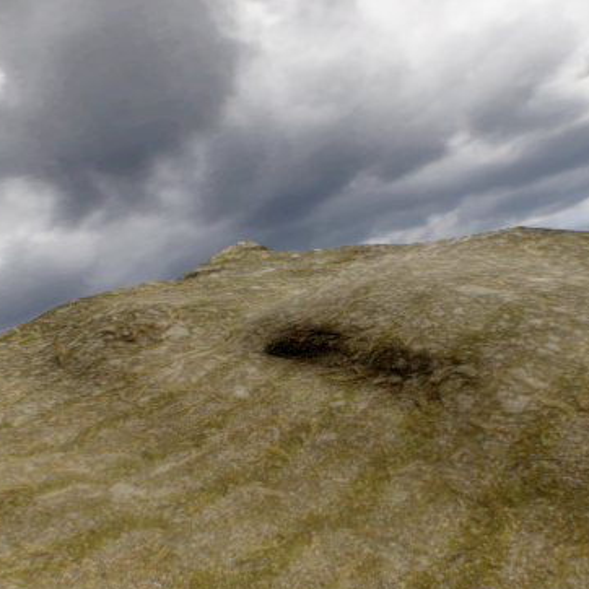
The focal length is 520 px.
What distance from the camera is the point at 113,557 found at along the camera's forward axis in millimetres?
10678

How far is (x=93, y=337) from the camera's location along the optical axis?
26813 millimetres

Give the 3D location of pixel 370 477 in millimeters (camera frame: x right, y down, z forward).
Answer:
(1941, 4833, 13491)

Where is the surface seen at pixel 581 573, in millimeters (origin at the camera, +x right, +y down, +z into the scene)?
(5317, 5237, 9766)

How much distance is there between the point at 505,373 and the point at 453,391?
1639 millimetres

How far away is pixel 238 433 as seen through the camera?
648 inches

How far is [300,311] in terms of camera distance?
23772 mm

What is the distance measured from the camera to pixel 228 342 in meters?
24.9

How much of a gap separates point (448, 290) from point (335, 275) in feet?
64.2

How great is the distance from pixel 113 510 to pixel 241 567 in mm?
4054

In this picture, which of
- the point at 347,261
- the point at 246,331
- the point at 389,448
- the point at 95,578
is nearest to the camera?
the point at 95,578

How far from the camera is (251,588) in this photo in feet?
32.3

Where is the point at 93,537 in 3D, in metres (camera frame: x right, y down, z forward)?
(-4.64, 5.63, 11.39)

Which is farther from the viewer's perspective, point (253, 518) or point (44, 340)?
point (44, 340)

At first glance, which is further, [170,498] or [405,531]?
[170,498]

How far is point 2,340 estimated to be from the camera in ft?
103

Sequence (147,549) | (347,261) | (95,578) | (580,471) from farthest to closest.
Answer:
1. (347,261)
2. (580,471)
3. (147,549)
4. (95,578)

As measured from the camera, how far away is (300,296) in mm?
25946

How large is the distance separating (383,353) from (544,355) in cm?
498

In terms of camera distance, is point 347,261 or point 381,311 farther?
point 347,261

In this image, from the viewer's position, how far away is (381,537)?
445 inches

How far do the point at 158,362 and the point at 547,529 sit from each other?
16946 mm

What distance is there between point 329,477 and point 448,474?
303 centimetres
